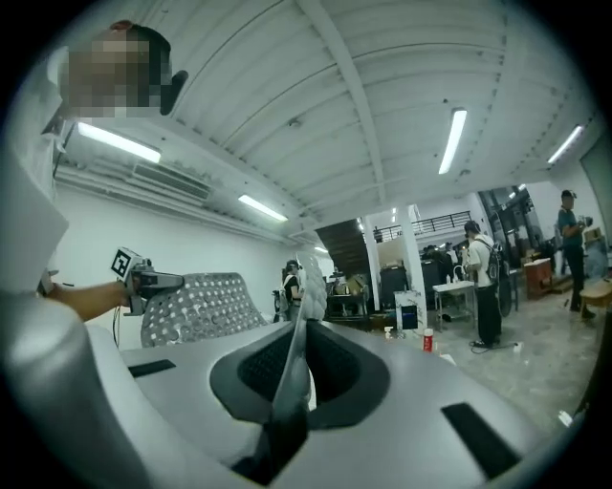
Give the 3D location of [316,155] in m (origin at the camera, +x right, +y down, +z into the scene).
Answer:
(0.124, -1.309, 1.837)

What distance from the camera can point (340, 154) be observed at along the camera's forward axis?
183.0 cm

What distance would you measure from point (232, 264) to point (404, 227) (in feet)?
12.804

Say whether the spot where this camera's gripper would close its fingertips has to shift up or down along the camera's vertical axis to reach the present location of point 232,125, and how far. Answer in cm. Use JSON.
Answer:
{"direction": "up", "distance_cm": 143.5}

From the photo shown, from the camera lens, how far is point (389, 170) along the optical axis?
2119 millimetres

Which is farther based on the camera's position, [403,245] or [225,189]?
[403,245]

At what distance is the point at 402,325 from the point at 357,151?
2.875 metres

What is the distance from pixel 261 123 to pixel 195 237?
2.455 m

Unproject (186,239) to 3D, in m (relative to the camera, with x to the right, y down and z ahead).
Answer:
(-2.365, -0.171, 2.371)

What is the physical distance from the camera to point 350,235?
4.079 m

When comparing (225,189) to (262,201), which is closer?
(225,189)

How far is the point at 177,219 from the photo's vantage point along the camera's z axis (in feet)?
7.323

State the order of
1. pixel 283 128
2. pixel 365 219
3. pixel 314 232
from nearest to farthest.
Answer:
pixel 283 128 < pixel 365 219 < pixel 314 232

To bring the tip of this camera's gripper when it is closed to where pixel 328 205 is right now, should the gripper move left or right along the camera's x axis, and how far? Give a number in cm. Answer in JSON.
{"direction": "right", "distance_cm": 49.9}

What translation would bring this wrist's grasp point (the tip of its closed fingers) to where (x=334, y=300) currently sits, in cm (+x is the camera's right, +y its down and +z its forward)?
(57.6, 105.8, 283.0)

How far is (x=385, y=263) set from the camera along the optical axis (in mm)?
4045

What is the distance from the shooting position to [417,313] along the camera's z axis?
195.7cm

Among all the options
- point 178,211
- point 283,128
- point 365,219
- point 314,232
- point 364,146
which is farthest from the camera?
point 314,232

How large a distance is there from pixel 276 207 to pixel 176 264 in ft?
7.649

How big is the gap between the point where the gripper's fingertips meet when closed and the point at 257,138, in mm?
2050

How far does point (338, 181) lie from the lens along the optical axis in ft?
8.006

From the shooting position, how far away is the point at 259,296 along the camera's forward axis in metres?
3.683

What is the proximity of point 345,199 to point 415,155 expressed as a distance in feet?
5.222

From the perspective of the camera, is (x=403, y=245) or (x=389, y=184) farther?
(x=403, y=245)

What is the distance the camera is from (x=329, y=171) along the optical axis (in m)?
2.170

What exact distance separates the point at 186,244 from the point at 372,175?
3.695 metres

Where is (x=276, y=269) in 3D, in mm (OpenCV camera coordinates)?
(-943, 681, 4406)
